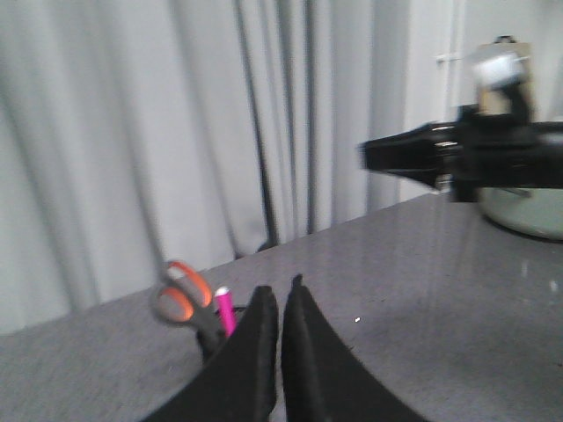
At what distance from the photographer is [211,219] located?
2.402 feet

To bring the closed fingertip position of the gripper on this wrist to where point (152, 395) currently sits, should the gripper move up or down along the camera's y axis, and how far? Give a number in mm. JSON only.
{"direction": "down", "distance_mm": 202}

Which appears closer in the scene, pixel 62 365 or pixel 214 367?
pixel 214 367

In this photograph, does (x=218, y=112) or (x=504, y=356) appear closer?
(x=504, y=356)

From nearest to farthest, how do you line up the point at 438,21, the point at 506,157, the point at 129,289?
the point at 506,157 < the point at 129,289 < the point at 438,21

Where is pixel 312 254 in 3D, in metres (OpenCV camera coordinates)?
(0.058, 0.115, 0.816)

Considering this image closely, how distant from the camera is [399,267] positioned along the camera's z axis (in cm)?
77.1

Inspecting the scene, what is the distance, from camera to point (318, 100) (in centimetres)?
81.6

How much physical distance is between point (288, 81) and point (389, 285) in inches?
15.41

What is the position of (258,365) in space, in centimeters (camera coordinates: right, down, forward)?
(-0.4, 3.0, 7.5)

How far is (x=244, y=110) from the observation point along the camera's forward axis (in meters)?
0.727

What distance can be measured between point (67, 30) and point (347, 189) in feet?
2.001

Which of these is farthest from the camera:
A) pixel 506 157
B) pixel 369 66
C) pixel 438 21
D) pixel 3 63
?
pixel 438 21

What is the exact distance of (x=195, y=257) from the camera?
2.434 ft

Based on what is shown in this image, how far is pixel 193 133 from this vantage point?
66.1cm

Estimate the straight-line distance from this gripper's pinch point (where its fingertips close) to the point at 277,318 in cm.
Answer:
2.3

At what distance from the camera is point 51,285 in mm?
608

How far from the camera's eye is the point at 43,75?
0.532m

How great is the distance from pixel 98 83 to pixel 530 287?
2.375ft

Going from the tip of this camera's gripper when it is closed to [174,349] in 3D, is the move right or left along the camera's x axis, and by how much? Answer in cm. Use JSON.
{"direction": "left", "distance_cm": 14.3}

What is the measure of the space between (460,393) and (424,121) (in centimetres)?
68.9

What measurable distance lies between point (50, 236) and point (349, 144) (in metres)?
0.579

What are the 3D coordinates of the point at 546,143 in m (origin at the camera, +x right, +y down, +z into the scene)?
(0.192, -0.036, 0.317)

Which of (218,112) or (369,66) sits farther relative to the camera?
(369,66)

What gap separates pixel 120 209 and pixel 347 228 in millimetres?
475

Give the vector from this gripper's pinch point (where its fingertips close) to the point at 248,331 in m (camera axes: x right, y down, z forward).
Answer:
(-0.006, -0.006, -0.030)

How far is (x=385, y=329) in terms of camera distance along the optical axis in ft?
2.024
